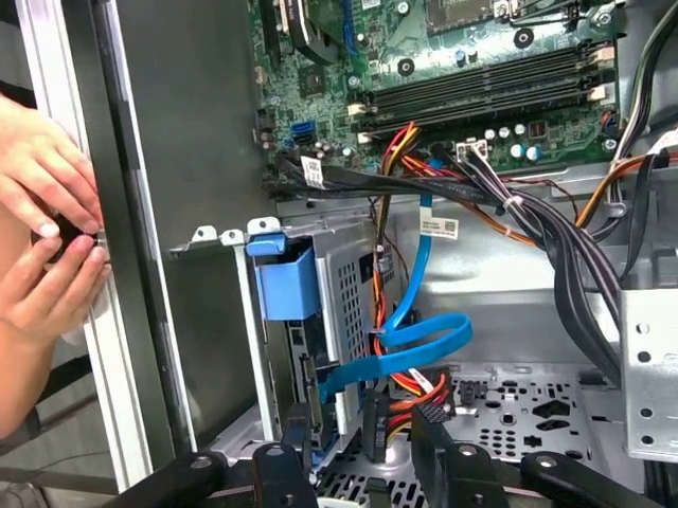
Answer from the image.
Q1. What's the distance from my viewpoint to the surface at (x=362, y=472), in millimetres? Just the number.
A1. 216

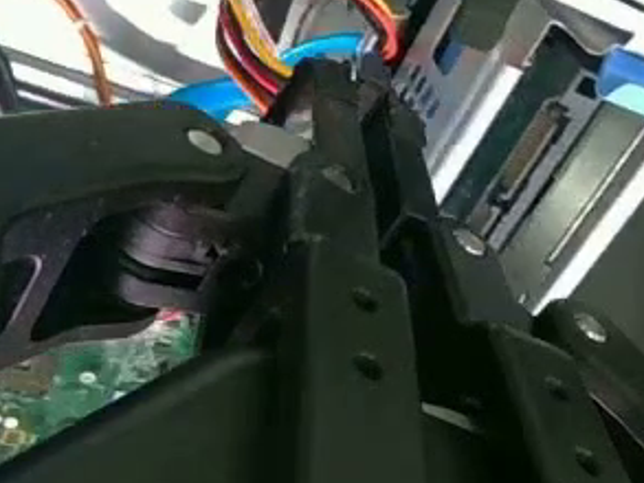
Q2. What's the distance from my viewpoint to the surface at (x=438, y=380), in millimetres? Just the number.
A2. 110

